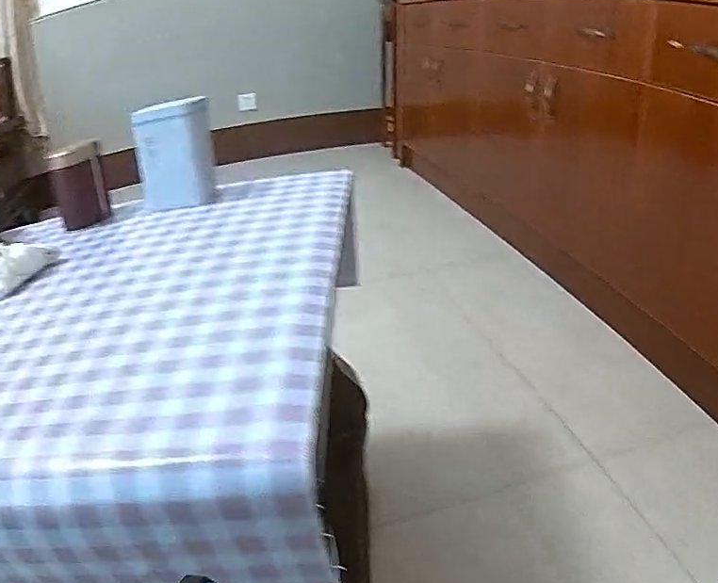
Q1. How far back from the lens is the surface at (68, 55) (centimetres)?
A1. Close to 239.1 cm.

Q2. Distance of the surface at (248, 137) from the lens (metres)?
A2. Roughly 2.809 m from the viewpoint.

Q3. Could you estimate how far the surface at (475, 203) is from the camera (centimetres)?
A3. The surface at (475, 203) sits about 182.6 cm away.

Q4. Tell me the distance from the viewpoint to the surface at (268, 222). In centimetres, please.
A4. Roughly 57.3 cm.

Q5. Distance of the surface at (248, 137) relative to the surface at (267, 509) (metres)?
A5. Roughly 2.745 m in a straight line.

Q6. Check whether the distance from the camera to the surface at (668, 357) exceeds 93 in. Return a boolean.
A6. False

